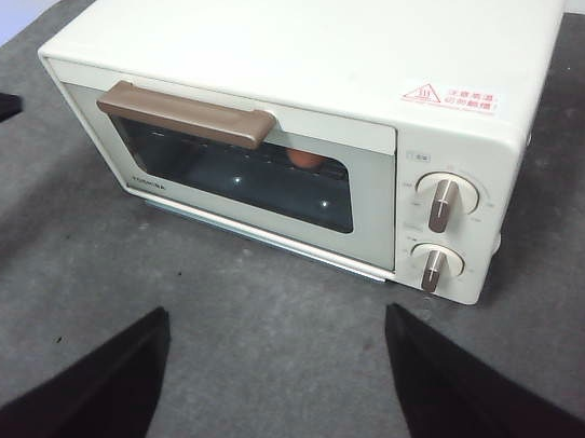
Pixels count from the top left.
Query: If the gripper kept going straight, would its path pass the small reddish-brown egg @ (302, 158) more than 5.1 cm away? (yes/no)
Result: no
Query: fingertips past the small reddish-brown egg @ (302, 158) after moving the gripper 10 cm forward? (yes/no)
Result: no
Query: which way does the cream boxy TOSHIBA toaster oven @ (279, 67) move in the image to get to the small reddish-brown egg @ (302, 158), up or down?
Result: down
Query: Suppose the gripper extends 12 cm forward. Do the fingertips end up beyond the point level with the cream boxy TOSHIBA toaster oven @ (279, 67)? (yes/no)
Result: no
